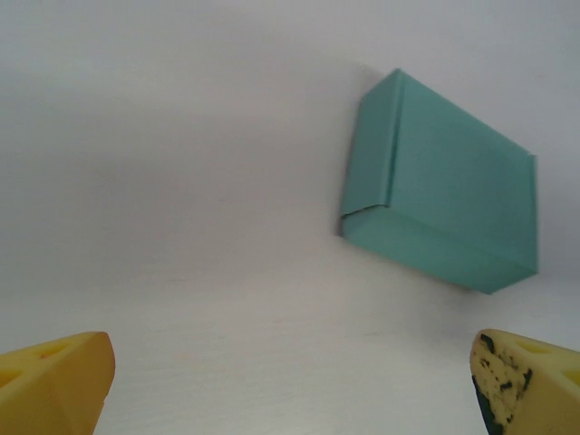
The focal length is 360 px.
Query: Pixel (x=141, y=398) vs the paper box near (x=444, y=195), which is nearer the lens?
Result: pixel (x=141, y=398)
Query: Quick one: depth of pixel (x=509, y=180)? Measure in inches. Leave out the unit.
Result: 9.6
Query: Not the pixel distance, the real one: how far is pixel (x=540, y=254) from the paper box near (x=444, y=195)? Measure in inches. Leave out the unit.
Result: 7.5
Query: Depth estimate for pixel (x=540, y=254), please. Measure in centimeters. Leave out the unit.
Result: 32.9
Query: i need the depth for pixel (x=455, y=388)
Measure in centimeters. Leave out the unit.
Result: 25.2
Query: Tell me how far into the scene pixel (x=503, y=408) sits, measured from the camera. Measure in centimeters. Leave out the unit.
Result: 8.2
